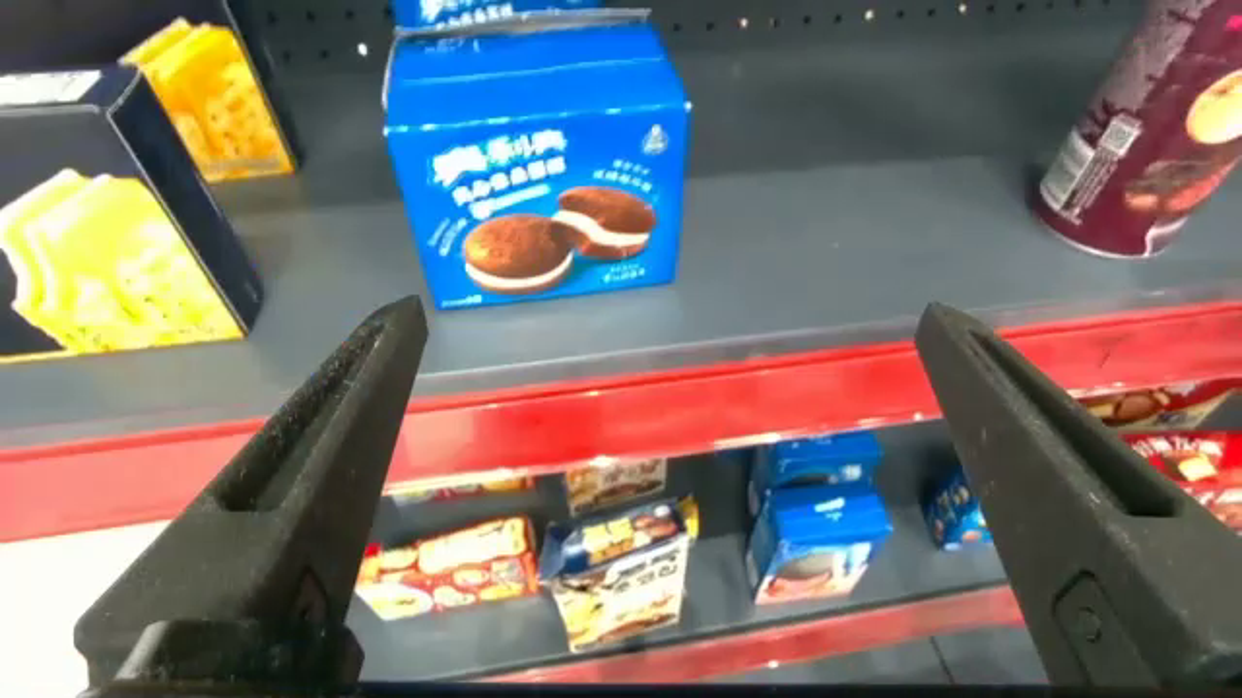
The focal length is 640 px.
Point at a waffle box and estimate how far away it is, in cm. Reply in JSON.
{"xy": [127, 274], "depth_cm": 24.1}
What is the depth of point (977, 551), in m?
0.636
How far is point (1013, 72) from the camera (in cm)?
44.4
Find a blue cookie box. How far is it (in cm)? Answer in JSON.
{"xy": [557, 105], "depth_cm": 22.9}
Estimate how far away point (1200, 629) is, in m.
0.063
